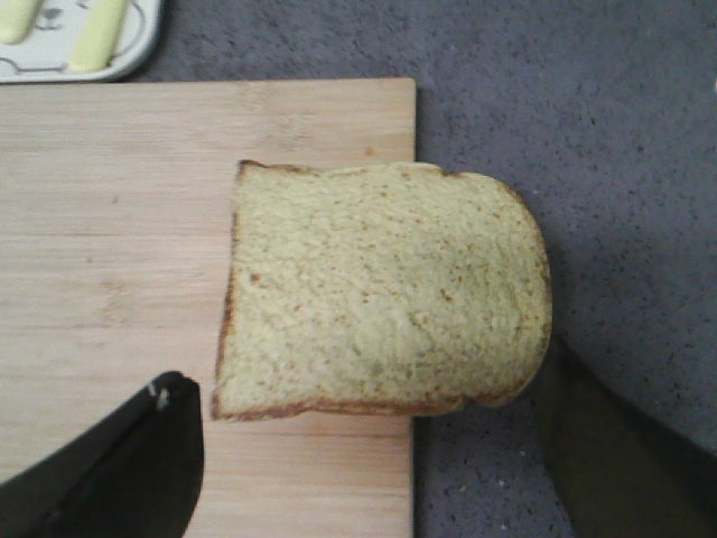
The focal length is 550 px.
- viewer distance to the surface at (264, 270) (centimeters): 25.0
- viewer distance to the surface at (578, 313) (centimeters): 26.6
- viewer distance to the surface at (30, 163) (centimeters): 29.0
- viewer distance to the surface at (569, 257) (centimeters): 27.3
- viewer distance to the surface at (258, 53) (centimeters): 31.5
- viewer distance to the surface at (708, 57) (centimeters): 29.6
